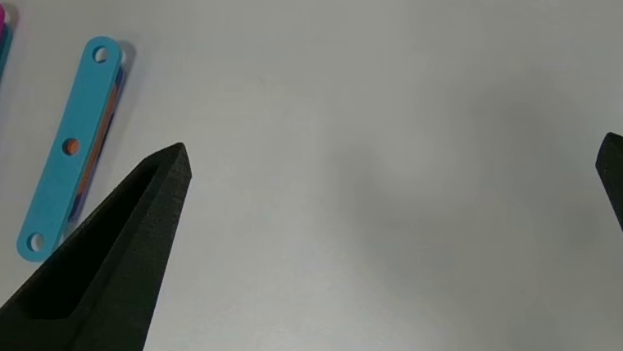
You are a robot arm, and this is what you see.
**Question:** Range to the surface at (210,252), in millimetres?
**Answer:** Roughly 268 mm from the viewpoint.

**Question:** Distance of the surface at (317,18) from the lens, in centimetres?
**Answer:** About 28.2 cm from the camera.

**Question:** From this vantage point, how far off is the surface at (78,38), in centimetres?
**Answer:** Depth: 30.3 cm.

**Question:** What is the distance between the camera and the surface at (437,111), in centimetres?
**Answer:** 26.2 cm or so.

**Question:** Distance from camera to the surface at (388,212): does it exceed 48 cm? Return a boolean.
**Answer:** false

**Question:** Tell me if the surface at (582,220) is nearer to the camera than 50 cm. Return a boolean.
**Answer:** true

